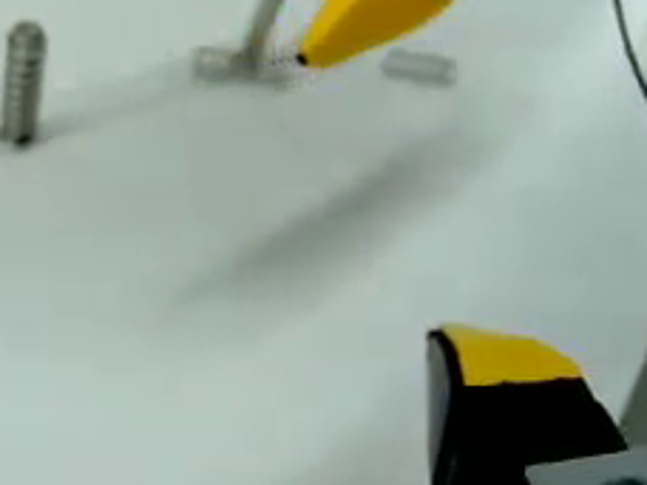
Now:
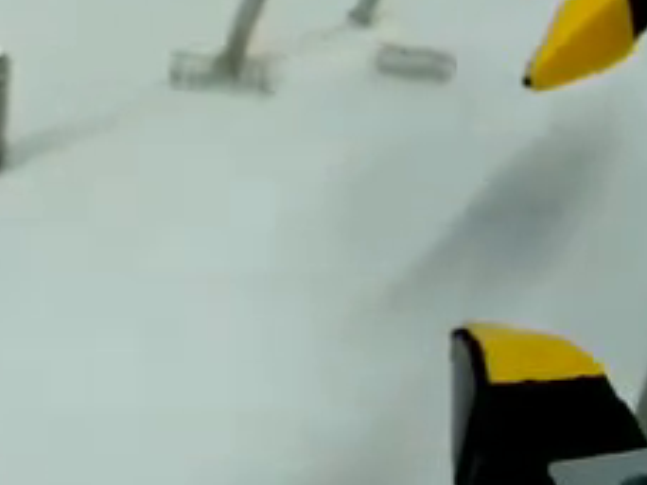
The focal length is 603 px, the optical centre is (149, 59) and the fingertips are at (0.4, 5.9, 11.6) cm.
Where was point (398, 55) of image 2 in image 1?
[404, 59]
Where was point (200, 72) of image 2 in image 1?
[219, 66]
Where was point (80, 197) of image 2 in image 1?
[106, 175]
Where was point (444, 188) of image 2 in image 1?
[447, 184]
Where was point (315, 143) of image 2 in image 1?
[326, 139]
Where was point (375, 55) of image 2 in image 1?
[385, 58]
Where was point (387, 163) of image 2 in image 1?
[393, 158]
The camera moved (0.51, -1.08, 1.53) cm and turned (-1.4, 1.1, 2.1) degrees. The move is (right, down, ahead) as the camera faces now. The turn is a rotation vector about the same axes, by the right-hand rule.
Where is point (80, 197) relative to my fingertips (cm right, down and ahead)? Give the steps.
In image 1: (106, 175)
Lens distortion: small
Corrected for the turn = (106, 175) rotated by (1.4, -1.1, -2.1) degrees = (99, 162)
Disparity in y = 162 - 197 = -35 px
Pixels from centre = 162 - 59 = 103 px
Depth = (focal length × move down - pixels from centre × move ahead) / disparity = (603 × (-1.08) - 103 × 1.53) / (-35) = (-651.24 - 157.59) / (-35) = -808.83 / (-35) = 23.1 cm
Right of the camera = (x - centre x) × depth / focal length = (80 - 149) × 23.1 / 603 = -2.6 cm
Down from the camera = (y - centre y) × depth / focal length = (197 - 59) × 23.1 / 603 = 5.3 cm
Offset = (right, down, depth) - fingertips = (-2.6, 5.3, 23.1) - (0.4, 5.9, 11.6) = (-3.0, -0.6, 11.5) cm
If I closed now, would that point be between the fingertips? no
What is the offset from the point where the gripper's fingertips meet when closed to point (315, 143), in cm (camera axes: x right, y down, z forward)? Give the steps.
In image 1: (326, 139)
Lens distortion: small
Corrected for the turn = (326, 139) rotated by (1.4, -1.1, -2.1) degrees = (316, 117)
Disparity in y = 117 - 143 = -26 px
Pixels from centre = 117 - 59 = 58 px
Depth = (focal length × move down - pixels from centre × move ahead) / disparity = (603 × (-1.08) - 58 × 1.53) / (-26) = (-651.24 - 88.74) / (-26) = -739.98 / (-26) = 28.5 cm
Right of the camera ≈ 8.1 cm
Down from the camera ≈ 4.1 cm
Offset = (right, down, depth) - fingertips = (8.1, 4.1, 28.5) - (0.4, 5.9, 11.6) = (7.7, -1.8, 16.9) cm
If I closed now, would that point be between the fingertips? no
